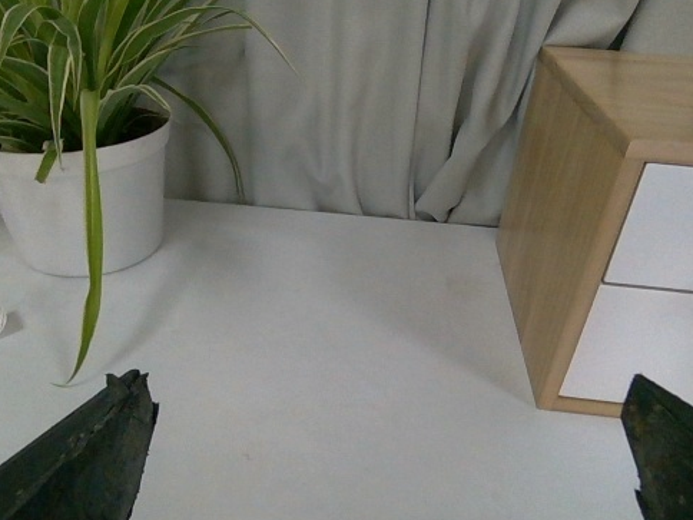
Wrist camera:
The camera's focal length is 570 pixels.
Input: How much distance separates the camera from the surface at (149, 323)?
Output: About 470 millimeters from the camera.
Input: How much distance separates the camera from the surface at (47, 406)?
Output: About 384 millimeters from the camera.
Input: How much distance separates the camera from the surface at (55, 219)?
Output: About 470 millimeters from the camera.
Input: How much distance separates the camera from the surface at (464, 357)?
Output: About 467 millimeters from the camera.
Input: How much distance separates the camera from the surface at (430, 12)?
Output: About 531 millimeters from the camera.
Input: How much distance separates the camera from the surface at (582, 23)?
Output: About 526 millimeters from the camera.
